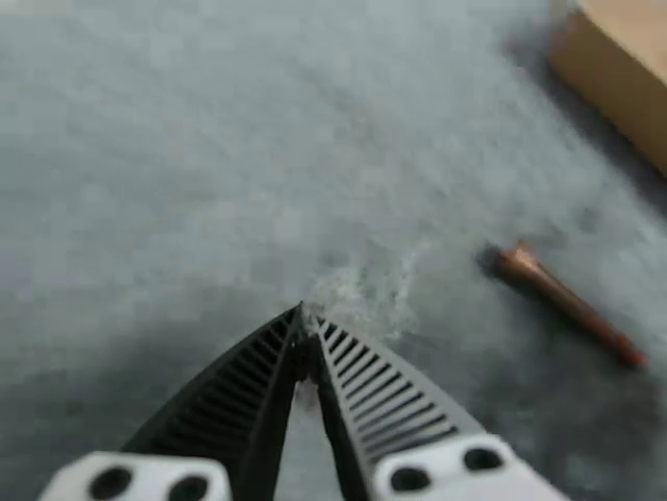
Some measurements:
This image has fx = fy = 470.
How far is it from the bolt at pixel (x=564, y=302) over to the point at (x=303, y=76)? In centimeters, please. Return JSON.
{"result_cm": 19.5}
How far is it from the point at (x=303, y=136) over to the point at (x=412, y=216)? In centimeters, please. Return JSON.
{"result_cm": 7.9}
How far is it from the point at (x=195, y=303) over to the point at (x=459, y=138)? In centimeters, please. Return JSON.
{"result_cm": 16.4}
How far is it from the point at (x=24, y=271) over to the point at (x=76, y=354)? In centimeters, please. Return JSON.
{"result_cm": 5.5}
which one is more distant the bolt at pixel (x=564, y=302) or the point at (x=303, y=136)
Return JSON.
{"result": "point at (x=303, y=136)"}
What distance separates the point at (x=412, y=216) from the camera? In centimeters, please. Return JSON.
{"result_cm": 23.6}
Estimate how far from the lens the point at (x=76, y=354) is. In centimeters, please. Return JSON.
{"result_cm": 20.7}
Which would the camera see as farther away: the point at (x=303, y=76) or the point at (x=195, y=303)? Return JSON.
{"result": "point at (x=303, y=76)"}
